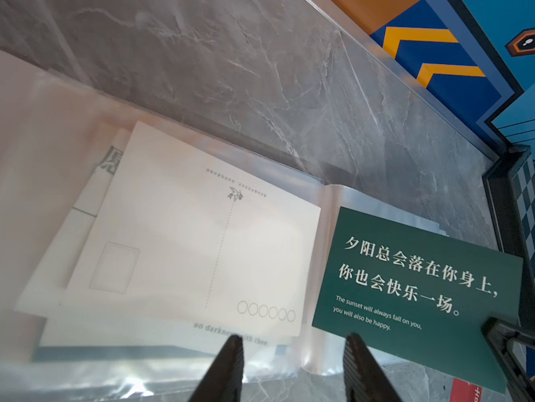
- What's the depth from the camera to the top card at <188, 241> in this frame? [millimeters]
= 162
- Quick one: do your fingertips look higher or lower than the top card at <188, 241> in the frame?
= Lower.
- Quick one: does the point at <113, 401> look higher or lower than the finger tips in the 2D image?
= Lower.
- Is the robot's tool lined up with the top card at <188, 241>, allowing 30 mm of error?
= No.
